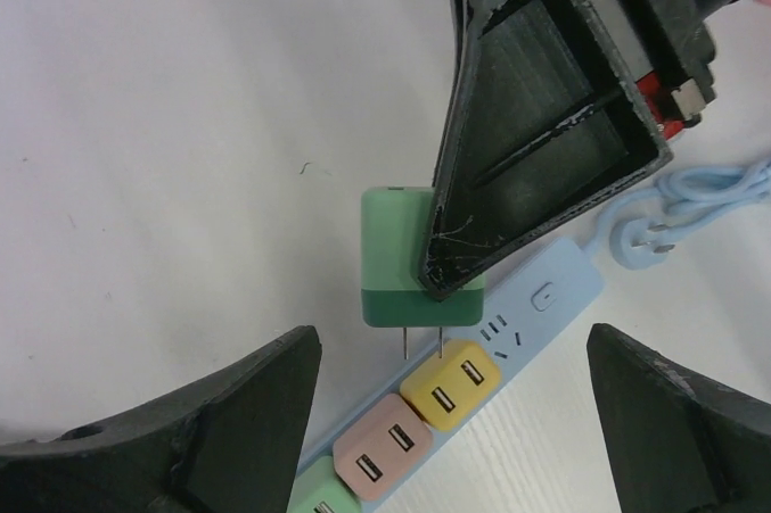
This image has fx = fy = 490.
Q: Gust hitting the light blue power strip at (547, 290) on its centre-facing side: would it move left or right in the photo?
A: right
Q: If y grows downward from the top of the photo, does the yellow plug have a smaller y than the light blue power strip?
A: no
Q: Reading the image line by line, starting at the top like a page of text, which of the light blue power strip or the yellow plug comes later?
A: the yellow plug
